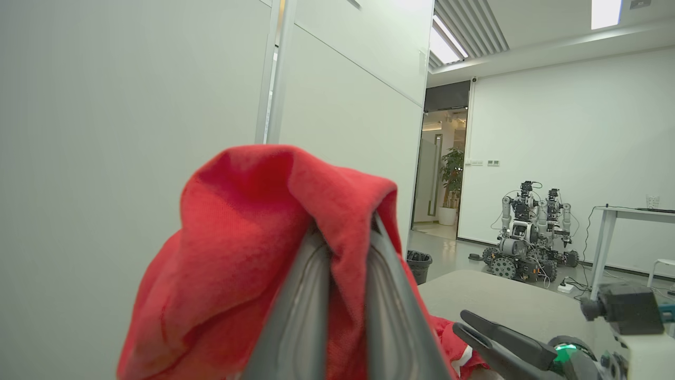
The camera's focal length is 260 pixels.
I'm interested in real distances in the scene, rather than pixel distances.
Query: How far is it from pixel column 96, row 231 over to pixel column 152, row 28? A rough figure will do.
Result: 46 cm
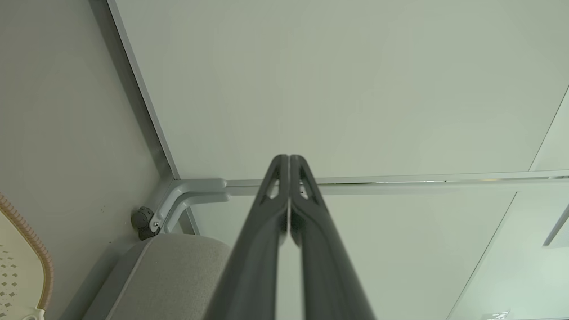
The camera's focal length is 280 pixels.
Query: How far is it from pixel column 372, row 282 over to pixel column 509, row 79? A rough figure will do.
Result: 98 cm
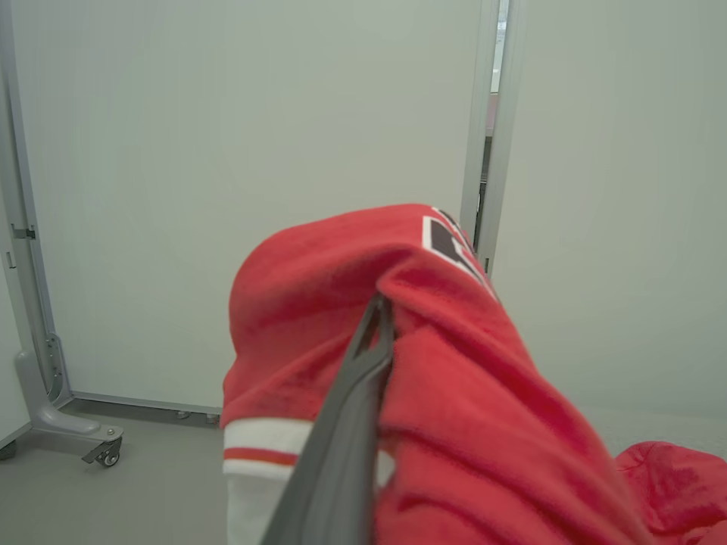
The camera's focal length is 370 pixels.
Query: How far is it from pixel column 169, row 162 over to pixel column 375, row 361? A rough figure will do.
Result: 85 cm
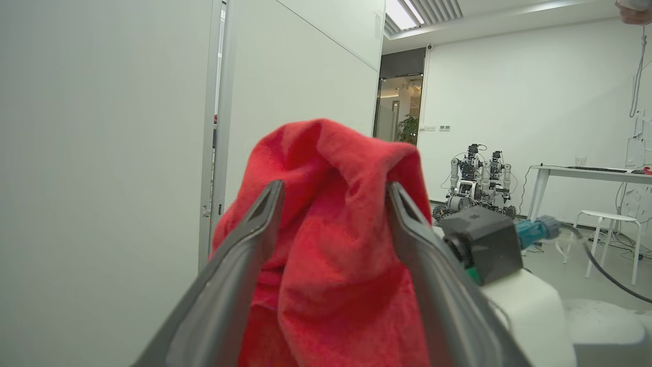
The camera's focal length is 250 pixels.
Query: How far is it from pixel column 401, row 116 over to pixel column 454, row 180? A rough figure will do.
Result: 226 cm
